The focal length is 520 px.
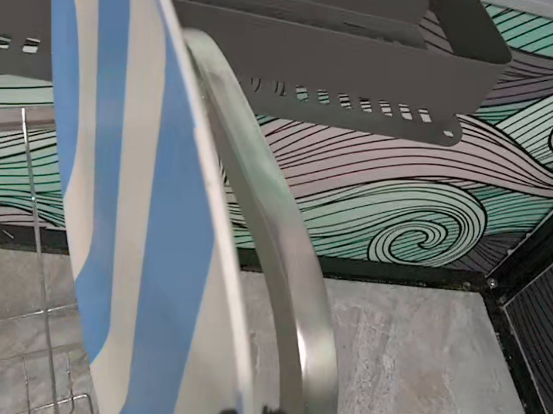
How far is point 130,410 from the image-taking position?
15.5 centimetres

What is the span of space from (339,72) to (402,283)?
0.480m

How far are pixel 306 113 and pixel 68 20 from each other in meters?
0.155

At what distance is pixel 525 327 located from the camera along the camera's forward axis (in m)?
0.736

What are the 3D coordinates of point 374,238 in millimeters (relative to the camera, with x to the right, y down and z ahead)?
(125, 34, 691)

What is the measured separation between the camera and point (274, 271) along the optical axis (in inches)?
5.17

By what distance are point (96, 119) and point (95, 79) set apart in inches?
0.48

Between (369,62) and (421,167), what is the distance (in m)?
0.346

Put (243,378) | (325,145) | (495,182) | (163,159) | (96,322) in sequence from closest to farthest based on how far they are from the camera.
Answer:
1. (243,378)
2. (163,159)
3. (96,322)
4. (325,145)
5. (495,182)

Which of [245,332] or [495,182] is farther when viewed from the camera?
[495,182]

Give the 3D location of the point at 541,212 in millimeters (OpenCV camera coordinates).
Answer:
(329, 2, 675)

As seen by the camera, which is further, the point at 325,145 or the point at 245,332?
the point at 325,145

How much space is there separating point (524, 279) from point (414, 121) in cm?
50.8

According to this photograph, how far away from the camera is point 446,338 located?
0.656m

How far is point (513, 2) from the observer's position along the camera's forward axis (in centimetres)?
39.2

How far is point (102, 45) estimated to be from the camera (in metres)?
0.144

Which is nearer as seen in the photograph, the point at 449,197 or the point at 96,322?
the point at 96,322

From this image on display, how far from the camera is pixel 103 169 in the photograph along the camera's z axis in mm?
155

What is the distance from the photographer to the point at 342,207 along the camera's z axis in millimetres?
636

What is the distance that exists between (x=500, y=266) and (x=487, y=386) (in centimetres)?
18.1

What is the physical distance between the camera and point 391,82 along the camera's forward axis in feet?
0.927

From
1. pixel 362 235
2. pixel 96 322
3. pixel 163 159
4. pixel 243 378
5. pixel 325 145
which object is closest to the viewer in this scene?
pixel 243 378

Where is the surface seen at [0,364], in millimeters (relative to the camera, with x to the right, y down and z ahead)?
(-255, 133, 487)
